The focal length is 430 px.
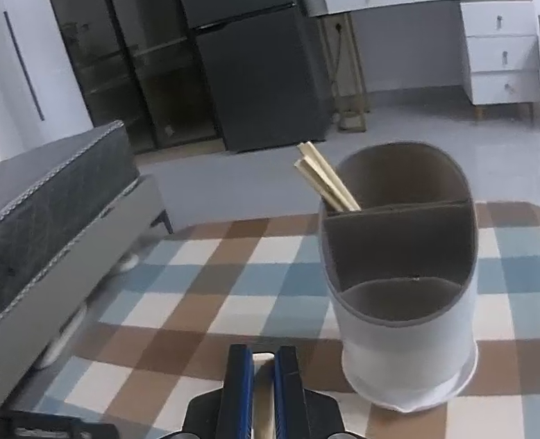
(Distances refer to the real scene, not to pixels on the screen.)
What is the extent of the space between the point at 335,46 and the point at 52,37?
1.566m

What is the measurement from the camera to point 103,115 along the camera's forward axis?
2235mm

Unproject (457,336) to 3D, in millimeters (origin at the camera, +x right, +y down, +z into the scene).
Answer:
(126, 77, 260)

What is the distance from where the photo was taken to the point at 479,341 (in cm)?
33.5

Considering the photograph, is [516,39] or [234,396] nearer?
[234,396]

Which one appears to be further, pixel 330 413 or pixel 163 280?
pixel 163 280

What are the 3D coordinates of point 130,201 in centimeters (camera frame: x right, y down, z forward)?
(-40.0, -5.4, 119.0)

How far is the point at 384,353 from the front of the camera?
0.865ft

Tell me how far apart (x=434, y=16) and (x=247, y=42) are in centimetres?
99.4

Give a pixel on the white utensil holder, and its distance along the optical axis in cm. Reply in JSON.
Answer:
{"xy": [402, 280], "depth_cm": 26.9}

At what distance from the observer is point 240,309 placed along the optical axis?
0.461 metres

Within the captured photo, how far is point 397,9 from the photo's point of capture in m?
1.956

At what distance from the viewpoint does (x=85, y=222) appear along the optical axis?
104.9 cm

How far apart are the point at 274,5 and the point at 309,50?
260 mm

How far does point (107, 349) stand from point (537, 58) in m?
1.884

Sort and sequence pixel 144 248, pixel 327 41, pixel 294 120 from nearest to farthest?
pixel 144 248
pixel 294 120
pixel 327 41

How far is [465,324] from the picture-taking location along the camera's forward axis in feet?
0.856

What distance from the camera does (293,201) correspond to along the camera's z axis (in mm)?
1461
